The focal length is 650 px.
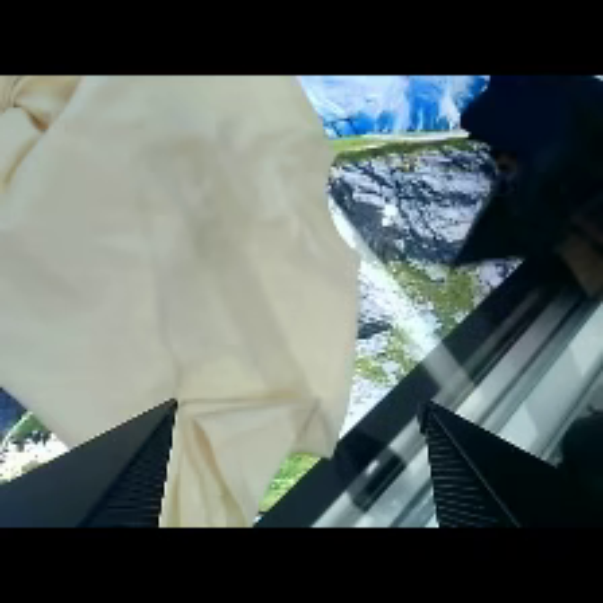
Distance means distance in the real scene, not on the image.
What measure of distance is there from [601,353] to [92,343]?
1.985 ft

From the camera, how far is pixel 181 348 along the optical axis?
0.55 metres

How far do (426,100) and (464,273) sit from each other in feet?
0.76

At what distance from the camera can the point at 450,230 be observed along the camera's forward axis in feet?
2.48

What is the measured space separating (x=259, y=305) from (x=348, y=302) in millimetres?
100

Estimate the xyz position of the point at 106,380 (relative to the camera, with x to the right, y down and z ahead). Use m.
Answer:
(-0.138, 0.055, 0.512)

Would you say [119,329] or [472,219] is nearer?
[119,329]

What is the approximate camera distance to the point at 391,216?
72.4cm

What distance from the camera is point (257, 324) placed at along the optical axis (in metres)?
0.58

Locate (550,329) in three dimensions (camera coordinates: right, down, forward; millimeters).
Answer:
(326, 21, 782)

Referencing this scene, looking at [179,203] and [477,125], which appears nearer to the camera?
[179,203]

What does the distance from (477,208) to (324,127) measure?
0.22 meters

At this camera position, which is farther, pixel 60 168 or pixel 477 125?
pixel 477 125

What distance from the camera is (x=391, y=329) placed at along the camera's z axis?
68.2 centimetres

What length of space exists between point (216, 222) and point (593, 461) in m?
0.45

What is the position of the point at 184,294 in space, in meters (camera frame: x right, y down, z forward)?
(-0.084, -0.015, 0.561)

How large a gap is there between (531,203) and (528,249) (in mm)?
61

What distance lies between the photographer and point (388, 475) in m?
0.63

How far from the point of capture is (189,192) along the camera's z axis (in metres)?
0.59

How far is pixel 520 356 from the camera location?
2.454 ft

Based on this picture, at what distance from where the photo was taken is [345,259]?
649 mm
